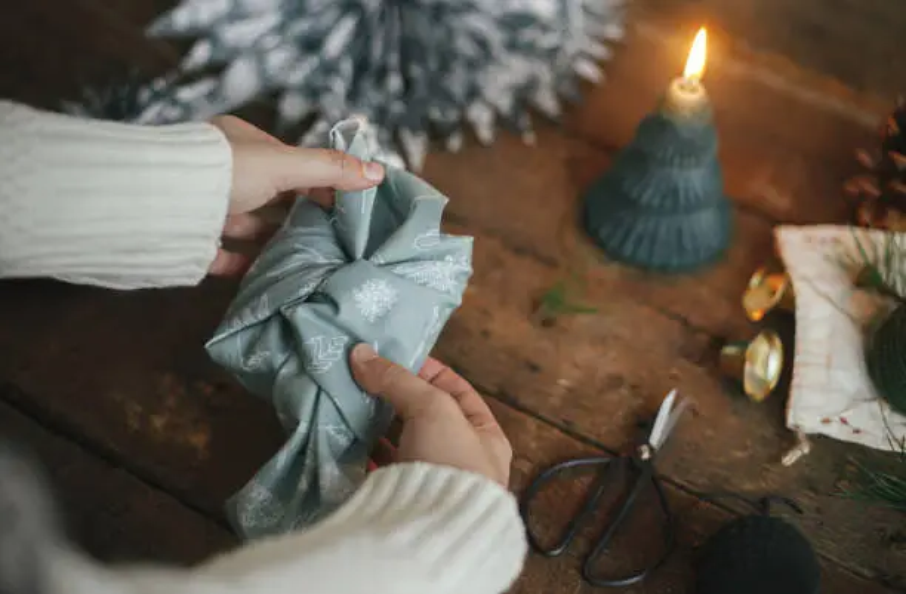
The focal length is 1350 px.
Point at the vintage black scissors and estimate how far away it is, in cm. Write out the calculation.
Location: (598, 492)
Endpoints: (557, 556), (684, 400)
Size in pixels = √((684 - 557)² + (556 - 400)²) = 201 px
True size ≈ 13.5 cm
Depth = focal length × true size / size in pixels = 1350 × 13.5 / 201 = 90.7 cm
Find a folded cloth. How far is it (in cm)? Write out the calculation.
Location: (326, 319)
Endpoints: (261, 535), (394, 168)
Size in pixels = √((394 - 261)² + (535 - 168)²) = 390 px
True size ≈ 25.1 cm
Depth = focal length × true size / size in pixels = 1350 × 25.1 / 390 = 86.9 cm
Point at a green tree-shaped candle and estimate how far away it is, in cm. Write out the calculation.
Location: (666, 187)
Endpoints: (646, 267), (702, 30)
Size in pixels = √((702 - 646)² + (267 - 30)²) = 244 px
True size ≈ 18.0 cm
Depth = focal length × true size / size in pixels = 1350 × 18.0 / 244 = 99.6 cm
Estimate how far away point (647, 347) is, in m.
0.982
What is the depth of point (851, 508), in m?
0.908
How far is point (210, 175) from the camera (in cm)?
86.7
